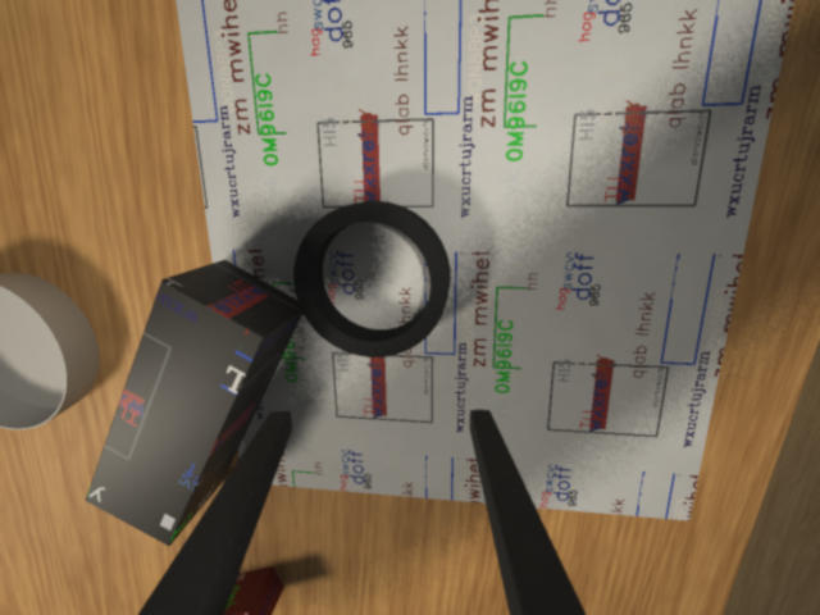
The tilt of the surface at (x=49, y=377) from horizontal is 0°.
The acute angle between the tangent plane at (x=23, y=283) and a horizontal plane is 86°.
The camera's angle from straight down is 18°.
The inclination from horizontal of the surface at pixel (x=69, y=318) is 85°.
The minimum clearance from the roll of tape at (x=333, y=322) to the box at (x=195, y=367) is 0.6 cm.
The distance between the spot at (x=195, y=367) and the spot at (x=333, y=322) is 8.5 cm.
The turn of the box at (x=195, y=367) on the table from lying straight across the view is 62°.
